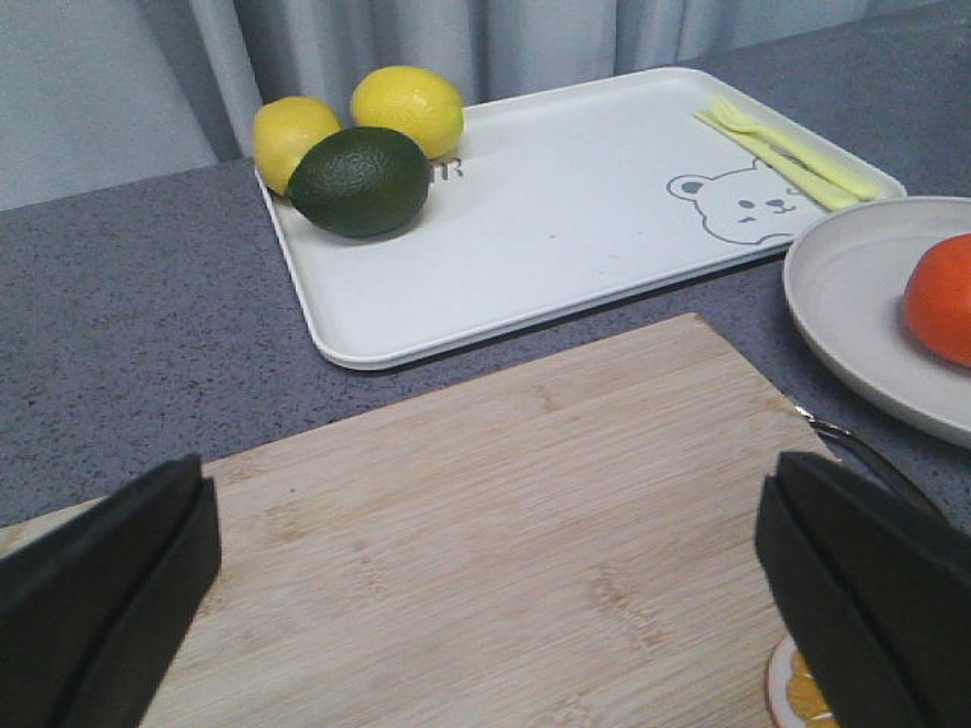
The distance separating the orange @ (938, 287) from the fingertips is 32.2 centimeters.
The approach depth from the fingertips to the plate @ (847, 266) is about 31.2 centimeters.
The lateral shift required before the jaws line up with the plate @ (847, 266) is 20.9 centimeters right.
